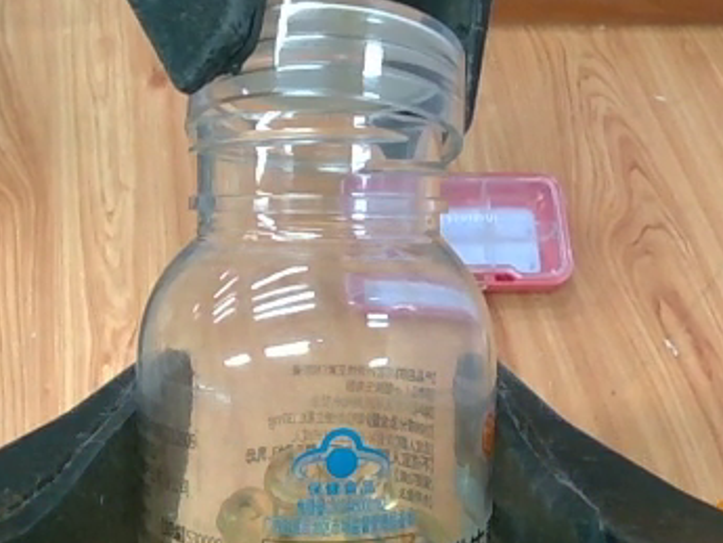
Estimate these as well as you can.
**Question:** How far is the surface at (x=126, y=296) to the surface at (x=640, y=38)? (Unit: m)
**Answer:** around 0.350 m

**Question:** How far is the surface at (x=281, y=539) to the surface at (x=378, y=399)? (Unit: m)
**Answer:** around 0.020 m

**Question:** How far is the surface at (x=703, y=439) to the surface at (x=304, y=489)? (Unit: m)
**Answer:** around 0.340 m

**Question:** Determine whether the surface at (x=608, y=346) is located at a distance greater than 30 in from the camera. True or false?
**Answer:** false

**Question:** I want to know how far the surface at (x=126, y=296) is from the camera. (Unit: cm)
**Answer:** around 42.2 cm

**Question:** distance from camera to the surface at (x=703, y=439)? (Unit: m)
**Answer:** around 0.384 m

